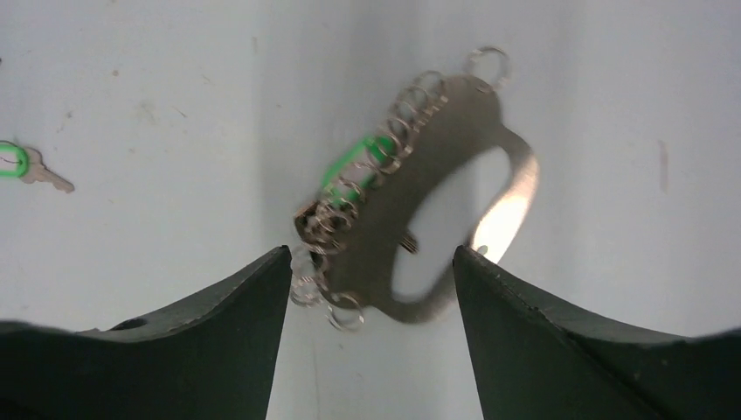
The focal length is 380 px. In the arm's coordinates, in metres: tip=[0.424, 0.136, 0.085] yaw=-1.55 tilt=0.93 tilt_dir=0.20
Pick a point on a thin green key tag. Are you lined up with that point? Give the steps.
Thin green key tag: at (14, 157)
Going straight down, the gripper lands at: (400, 243)
Error right in the image ≈ -0.280 m
Error up in the image ≈ 0.058 m
Image right, in the arm's axes = (cos(yaw), sin(yaw)) = (cos(-1.55), sin(-1.55)) = (0.021, -1.000)
Image up, in the arm's axes = (-sin(yaw), cos(yaw)) = (1.000, 0.021)
Move = error right · image right + error up · image up = -0.280 · (0.021, -1.000) + 0.058 · (1.000, 0.021) = (0.052, 0.281) m
New position = tip + move = (0.424, 0.136) + (0.052, 0.281) = (0.476, 0.417) m
Distance to move = √(0.052² + 0.281²) = 0.286 m
Lined up (within 0.02 m)? 0.286 ≥ 0.02, so no
